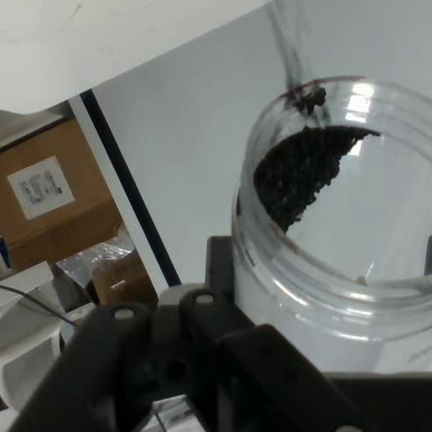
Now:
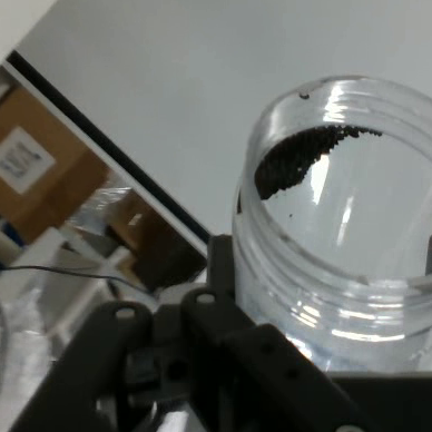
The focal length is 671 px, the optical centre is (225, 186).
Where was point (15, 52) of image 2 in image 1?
[90, 91]
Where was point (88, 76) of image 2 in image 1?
[141, 136]
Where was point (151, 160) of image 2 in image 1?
[166, 236]
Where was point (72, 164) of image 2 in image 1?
[89, 209]
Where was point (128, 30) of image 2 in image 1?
[195, 110]
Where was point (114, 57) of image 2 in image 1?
[171, 128]
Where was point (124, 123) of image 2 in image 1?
[155, 190]
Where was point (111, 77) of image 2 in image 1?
[162, 145]
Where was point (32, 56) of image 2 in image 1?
[98, 99]
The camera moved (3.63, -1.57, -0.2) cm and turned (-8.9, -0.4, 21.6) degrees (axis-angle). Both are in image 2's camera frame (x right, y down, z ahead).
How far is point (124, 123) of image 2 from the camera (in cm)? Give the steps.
Match in image 1: (155, 190)
Lens distortion: small
Without the rotation = (155, 190) rotated by (8.9, 0.4, -21.6) degrees = (146, 113)
Parallax in x = 146 - 124 = 22 px
Pixels from centre = 146 - 225 = -79 px
Depth = (focal length * move right - pixels from centre * move ahead) / parallax = (671 * 3.63 - (-79) * (-0.2)) / 22 = (2435.73 - 15.8) / 22 = 2419.93 / 22 = 110.0 cm
